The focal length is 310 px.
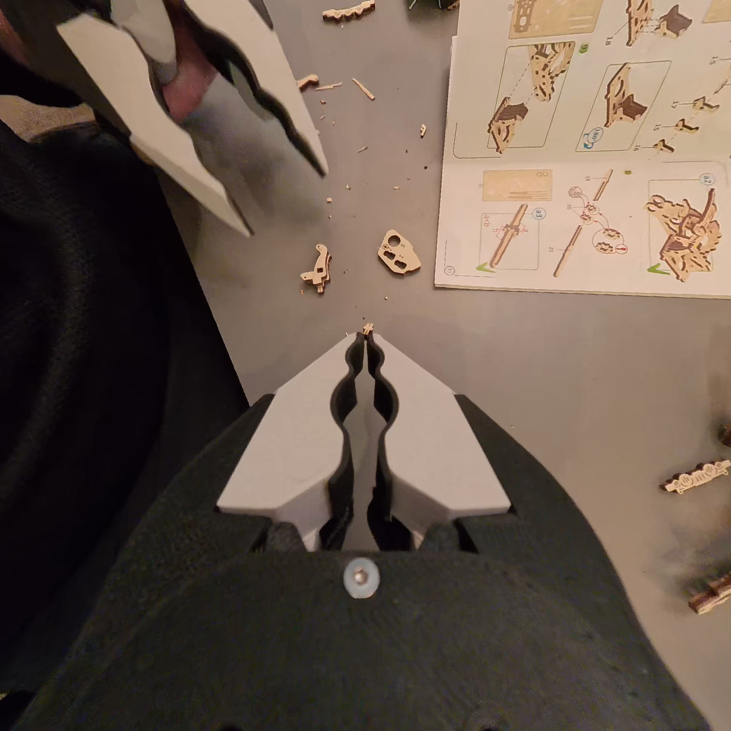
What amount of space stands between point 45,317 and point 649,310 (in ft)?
1.01

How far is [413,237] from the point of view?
200 millimetres

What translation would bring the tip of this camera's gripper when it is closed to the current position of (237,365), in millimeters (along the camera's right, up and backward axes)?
(-84, -15, -46)

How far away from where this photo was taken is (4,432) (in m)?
0.13

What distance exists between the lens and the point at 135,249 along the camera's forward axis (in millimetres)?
203

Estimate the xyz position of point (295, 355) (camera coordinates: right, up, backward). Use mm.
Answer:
(-44, 6, -195)

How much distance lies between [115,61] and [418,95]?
0.595 ft

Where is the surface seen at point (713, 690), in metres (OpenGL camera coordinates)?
(0.154, -0.144, -0.136)

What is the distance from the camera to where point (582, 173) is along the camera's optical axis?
18.9 cm

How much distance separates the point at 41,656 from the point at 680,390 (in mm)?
388

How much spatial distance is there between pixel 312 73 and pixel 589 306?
0.866 feet

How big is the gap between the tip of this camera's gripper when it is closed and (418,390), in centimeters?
6.2

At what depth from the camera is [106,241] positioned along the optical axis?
0.18 meters

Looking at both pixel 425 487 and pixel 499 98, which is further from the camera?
pixel 499 98

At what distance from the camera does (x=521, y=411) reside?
6.69 inches

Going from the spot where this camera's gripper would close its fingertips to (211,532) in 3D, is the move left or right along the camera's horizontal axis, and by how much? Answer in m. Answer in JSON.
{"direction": "left", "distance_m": 0.030}

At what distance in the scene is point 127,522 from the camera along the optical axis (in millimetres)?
179

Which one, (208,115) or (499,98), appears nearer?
(499,98)

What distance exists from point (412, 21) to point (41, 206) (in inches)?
11.06

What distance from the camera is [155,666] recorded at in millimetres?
41

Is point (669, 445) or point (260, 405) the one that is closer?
point (260, 405)

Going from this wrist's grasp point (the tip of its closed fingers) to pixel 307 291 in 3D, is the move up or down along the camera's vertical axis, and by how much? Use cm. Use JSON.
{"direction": "up", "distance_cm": 3.4}

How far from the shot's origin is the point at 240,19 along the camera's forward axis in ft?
0.48

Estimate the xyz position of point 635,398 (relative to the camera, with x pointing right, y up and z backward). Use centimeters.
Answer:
(14.4, -1.7, -16.3)

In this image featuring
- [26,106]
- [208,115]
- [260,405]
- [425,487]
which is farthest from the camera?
[26,106]

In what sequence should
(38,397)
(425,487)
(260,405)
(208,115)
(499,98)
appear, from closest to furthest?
1. (425,487)
2. (260,405)
3. (38,397)
4. (499,98)
5. (208,115)

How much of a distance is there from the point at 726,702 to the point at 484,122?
0.31m
